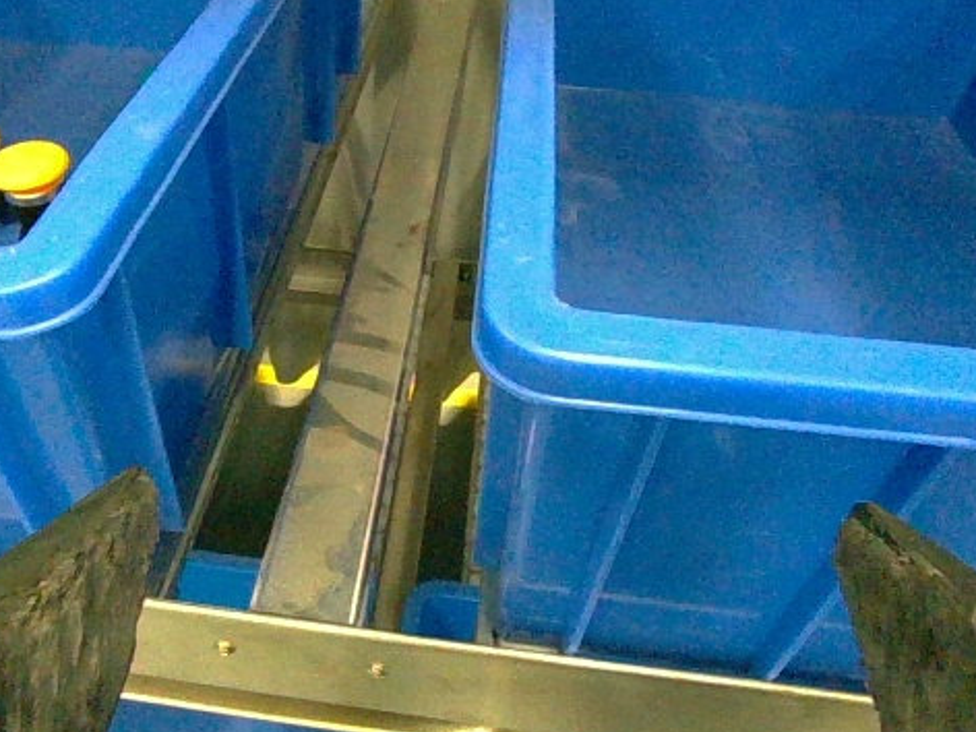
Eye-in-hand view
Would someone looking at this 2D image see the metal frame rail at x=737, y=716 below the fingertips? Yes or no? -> Yes.
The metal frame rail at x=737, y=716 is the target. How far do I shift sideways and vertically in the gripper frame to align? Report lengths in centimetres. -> Shift 9.8 cm right and 17.9 cm down.
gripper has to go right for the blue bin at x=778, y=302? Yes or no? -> Yes
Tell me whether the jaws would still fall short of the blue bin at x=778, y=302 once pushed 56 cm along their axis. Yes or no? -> No
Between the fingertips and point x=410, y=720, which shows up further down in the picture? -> In the picture, point x=410, y=720 appears further down.
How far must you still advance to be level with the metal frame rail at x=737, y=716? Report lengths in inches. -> 3.7 in from the fingertips.
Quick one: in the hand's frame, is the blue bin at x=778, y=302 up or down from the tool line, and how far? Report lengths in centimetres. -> It's 15.3 cm down in the gripper's frame.
